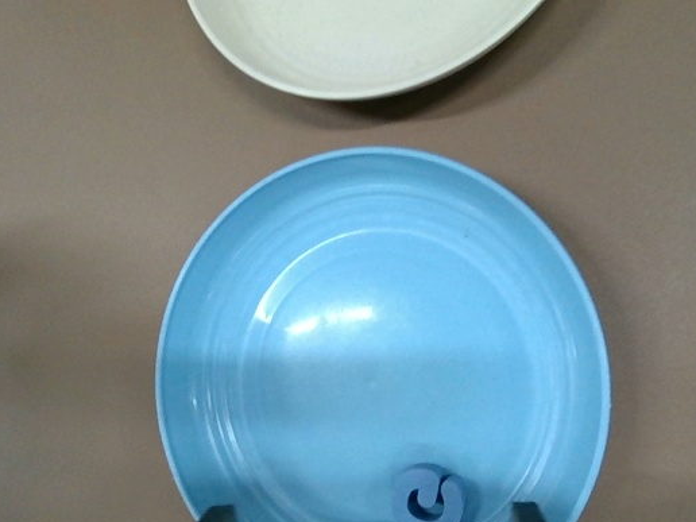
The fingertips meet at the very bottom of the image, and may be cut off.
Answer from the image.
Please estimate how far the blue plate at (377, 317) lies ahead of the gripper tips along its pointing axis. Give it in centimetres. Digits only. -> 8.9
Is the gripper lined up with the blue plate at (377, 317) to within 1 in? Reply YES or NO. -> NO
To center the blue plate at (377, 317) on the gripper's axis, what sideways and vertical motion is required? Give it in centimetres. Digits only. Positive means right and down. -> (-0.3, -5.4)
